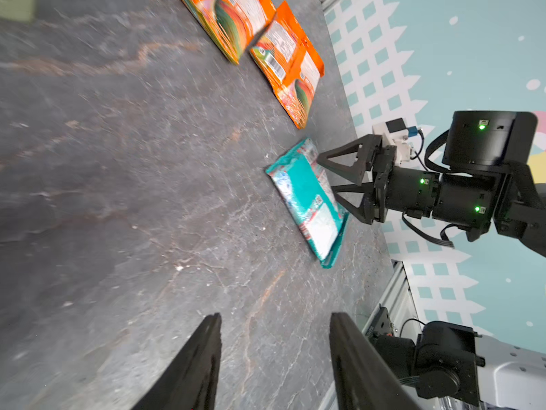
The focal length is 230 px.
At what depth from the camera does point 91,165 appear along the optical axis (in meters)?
0.165

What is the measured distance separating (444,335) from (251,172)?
356 mm

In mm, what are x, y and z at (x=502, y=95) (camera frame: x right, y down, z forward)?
(471, -210, 465)

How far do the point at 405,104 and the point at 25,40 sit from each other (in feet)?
2.215

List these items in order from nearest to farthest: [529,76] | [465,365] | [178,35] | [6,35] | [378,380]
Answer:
1. [378,380]
2. [6,35]
3. [178,35]
4. [465,365]
5. [529,76]

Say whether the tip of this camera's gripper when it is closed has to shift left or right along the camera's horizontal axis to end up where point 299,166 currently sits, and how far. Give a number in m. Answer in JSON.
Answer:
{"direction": "right", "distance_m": 0.040}

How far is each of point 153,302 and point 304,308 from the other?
19.3 centimetres

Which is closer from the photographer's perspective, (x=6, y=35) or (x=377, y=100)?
(x=6, y=35)

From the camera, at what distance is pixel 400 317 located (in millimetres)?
527

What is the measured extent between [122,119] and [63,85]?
0.039 meters

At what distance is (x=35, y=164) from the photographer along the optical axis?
0.144 metres

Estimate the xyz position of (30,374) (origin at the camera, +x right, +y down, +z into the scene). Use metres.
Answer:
(-0.133, 0.087, 0.128)

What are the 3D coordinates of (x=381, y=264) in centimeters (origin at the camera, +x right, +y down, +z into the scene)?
(24.5, 12.6, 52.5)

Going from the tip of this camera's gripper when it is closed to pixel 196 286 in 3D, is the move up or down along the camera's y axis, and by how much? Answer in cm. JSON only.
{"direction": "down", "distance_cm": 1.9}

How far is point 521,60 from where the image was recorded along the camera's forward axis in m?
0.441

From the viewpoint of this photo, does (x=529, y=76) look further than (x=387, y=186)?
Yes

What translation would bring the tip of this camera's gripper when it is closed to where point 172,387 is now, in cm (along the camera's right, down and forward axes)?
(-2.6, -0.3, -3.6)

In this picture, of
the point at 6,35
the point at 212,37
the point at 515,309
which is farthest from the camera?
the point at 515,309

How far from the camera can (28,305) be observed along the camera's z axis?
131mm

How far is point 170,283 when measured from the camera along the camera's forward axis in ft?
0.621

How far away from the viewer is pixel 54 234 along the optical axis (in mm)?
145

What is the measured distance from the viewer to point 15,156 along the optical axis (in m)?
0.138

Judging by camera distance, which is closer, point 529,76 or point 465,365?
point 465,365

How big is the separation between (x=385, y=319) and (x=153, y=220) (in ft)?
1.518

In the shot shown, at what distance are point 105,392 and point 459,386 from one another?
403 mm

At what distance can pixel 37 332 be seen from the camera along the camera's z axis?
132 mm

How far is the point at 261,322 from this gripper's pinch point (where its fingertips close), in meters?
0.168
